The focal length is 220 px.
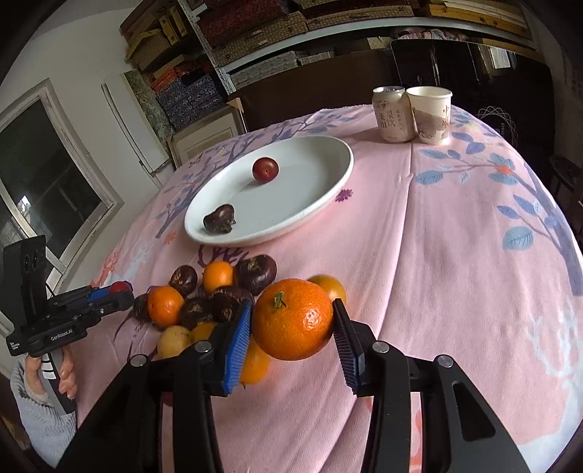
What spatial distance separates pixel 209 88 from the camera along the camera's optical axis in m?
1.087

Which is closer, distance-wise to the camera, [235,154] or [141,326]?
[141,326]

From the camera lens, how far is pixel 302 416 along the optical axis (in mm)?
122

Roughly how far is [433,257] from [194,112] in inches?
64.51

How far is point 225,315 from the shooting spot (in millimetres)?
184

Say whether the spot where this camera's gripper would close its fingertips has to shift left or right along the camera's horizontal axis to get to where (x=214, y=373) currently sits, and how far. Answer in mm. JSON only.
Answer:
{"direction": "left", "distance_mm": 27}

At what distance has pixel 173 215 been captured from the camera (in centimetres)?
42.3

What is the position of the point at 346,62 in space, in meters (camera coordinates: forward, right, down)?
(0.769, 0.251, -0.883)

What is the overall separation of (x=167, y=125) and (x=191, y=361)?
5.967ft

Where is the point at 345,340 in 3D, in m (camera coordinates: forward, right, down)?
(0.083, 0.021, 0.037)

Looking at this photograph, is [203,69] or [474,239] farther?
[203,69]

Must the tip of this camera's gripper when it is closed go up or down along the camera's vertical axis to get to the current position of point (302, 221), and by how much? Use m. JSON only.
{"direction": "up", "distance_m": 0.064}

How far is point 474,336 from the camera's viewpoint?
10.9cm

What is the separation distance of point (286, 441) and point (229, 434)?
0.156 feet

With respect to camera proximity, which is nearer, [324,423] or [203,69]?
[324,423]

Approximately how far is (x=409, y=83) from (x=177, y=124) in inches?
59.85

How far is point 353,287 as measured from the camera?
18.0 centimetres

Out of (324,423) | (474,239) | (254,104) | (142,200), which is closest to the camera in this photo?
(324,423)

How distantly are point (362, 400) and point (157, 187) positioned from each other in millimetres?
1670

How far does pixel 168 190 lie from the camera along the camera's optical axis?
0.547m

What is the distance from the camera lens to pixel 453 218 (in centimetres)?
17.7

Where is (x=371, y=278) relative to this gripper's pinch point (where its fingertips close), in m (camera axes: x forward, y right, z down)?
(0.049, 0.064, -0.011)

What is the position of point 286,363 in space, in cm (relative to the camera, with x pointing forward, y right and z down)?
(15.6, -0.5, 8.8)

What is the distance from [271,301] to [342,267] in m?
0.110

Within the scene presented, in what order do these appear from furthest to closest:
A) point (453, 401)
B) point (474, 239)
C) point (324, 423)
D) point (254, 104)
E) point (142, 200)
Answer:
point (142, 200) > point (254, 104) > point (474, 239) > point (324, 423) > point (453, 401)

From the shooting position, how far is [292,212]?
267 millimetres

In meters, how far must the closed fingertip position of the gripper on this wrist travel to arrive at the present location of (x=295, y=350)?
0.036
